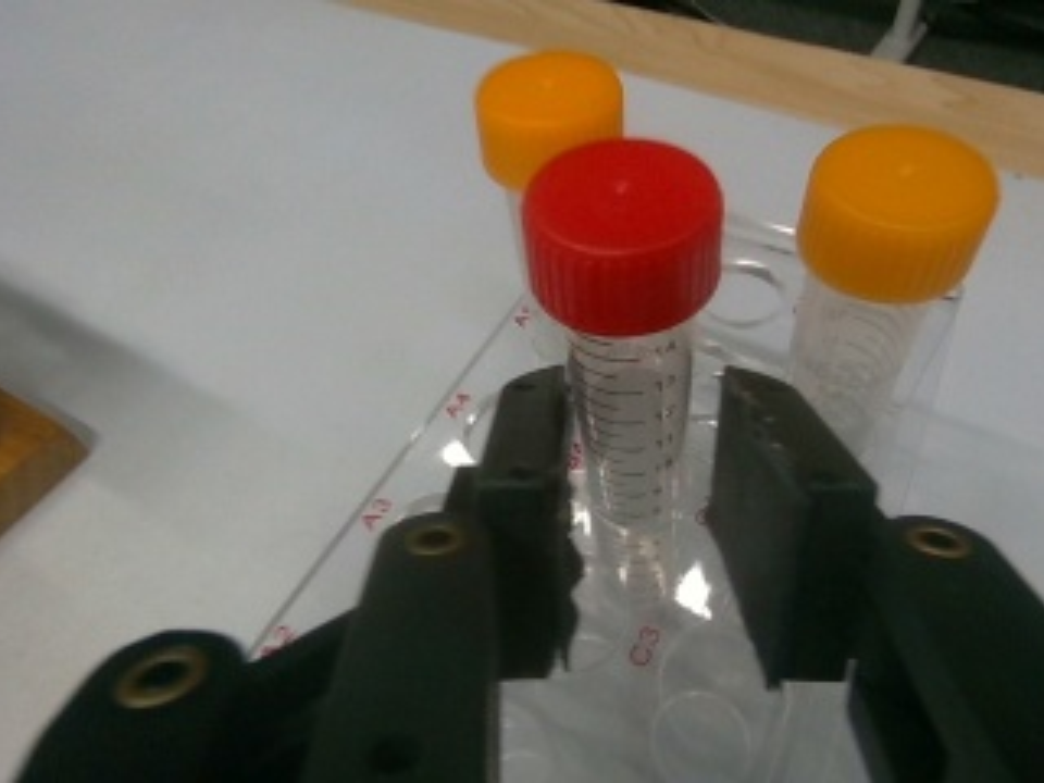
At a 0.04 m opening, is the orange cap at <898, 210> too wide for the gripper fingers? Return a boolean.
false
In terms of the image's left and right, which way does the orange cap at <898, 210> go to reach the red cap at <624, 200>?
left
